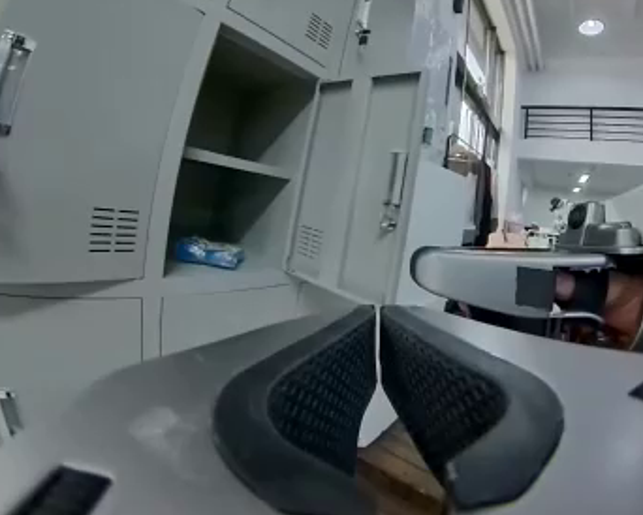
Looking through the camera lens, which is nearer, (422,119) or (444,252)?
(444,252)

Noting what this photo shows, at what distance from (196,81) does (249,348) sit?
438 millimetres

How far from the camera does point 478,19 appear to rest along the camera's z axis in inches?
126.24

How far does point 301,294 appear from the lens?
25.91 inches

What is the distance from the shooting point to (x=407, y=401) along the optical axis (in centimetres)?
9.9

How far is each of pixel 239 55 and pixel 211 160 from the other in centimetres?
22.4

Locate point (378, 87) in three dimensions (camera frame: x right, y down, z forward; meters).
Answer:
(0.100, -0.307, 0.445)

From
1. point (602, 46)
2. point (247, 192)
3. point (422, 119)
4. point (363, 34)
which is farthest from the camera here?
point (602, 46)

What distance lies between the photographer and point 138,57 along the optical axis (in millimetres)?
289

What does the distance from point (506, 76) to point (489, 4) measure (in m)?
1.868

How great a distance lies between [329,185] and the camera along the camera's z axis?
1.753 feet

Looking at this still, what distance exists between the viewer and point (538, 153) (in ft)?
16.091

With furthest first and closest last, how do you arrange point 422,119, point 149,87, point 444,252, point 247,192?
1. point 247,192
2. point 422,119
3. point 149,87
4. point 444,252

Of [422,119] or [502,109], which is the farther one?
[502,109]

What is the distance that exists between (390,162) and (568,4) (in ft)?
21.118

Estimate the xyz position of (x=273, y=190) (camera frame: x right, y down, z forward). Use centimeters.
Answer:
(-11.7, -15.5, 67.0)

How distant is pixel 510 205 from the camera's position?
506.3 cm

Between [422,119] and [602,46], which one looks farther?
[602,46]

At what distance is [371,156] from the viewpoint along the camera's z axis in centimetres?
47.0

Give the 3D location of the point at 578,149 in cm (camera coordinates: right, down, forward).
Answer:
(552.5, -197.2, 432.2)

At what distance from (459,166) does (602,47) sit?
237.46 inches

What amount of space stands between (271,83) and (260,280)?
49.6 centimetres

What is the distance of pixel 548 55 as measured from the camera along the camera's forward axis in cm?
407.1
